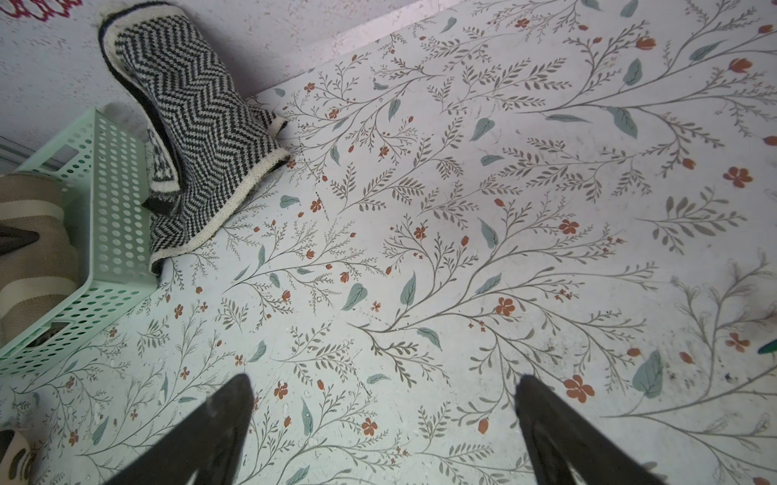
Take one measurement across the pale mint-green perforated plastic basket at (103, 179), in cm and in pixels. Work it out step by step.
Real size ≈ 37.8 cm
Opposite edges: (75, 349), (98, 111)
Size in pixels = √((98 - 75)² + (349 - 111)²) = 239 px
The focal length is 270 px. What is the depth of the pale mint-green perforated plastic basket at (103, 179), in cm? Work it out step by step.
Distance from the camera = focal length × real size / size in pixels = 270 × 37.8 / 239 = 42.7 cm
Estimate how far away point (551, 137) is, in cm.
28.1
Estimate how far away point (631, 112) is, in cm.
26.3
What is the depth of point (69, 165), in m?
0.543
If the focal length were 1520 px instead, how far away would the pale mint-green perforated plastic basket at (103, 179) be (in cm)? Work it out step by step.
Distance from the camera = focal length × real size / size in pixels = 1520 × 37.8 / 239 = 240.4 cm
